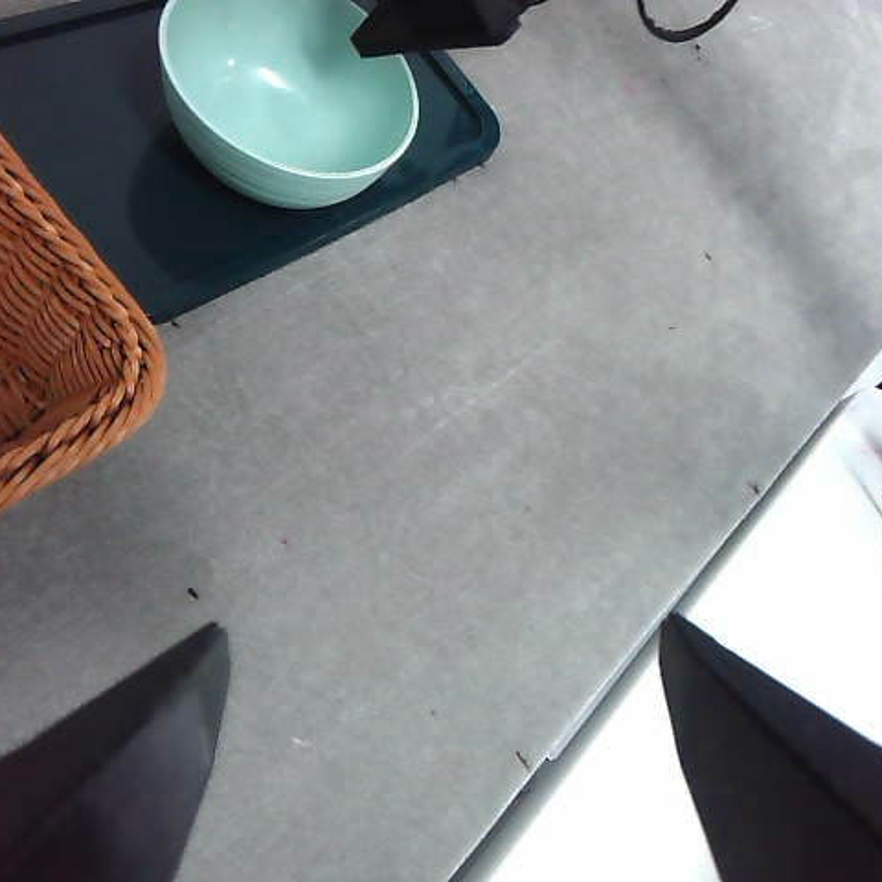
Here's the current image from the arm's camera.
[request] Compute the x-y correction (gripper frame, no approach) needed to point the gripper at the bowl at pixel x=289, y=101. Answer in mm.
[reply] left by 84, up by 85
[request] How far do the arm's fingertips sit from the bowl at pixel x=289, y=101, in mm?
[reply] 390
